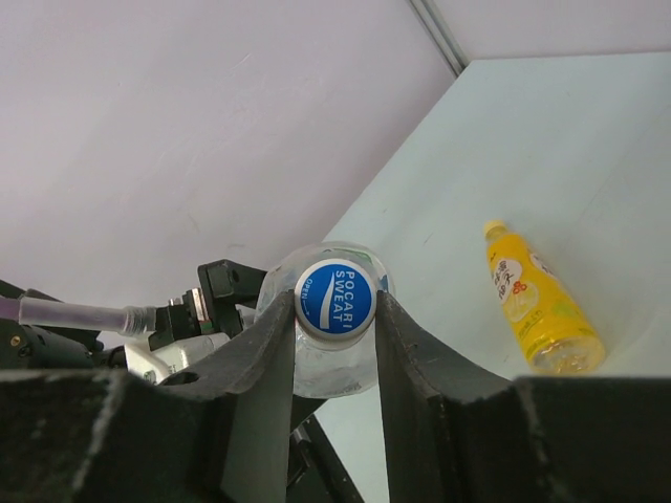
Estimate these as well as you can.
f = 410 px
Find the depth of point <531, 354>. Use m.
0.386 m
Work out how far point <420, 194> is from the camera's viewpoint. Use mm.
729 mm
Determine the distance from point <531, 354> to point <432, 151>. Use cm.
48.5 cm
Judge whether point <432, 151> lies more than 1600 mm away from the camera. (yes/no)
no
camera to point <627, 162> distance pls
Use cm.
49.6 cm
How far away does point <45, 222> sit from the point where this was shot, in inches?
26.9 in
